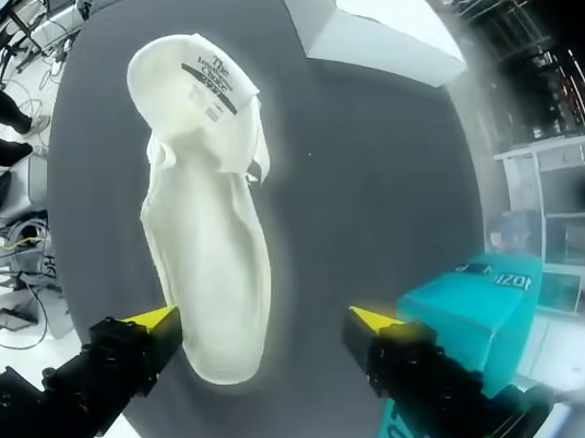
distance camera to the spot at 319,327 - 25 centimetres.
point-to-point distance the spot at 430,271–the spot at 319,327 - 19 centimetres.
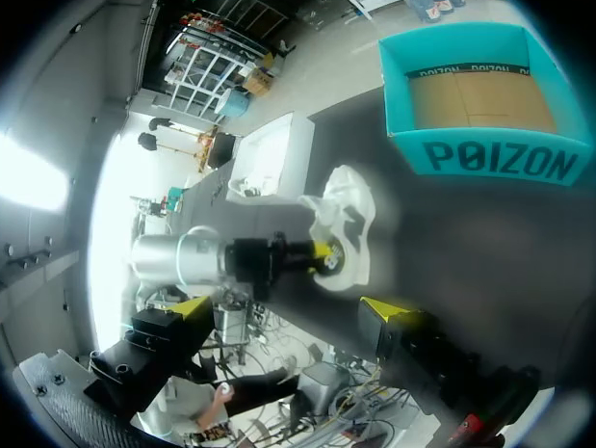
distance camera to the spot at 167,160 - 376 centimetres.
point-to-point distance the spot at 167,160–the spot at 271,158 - 432 centimetres.
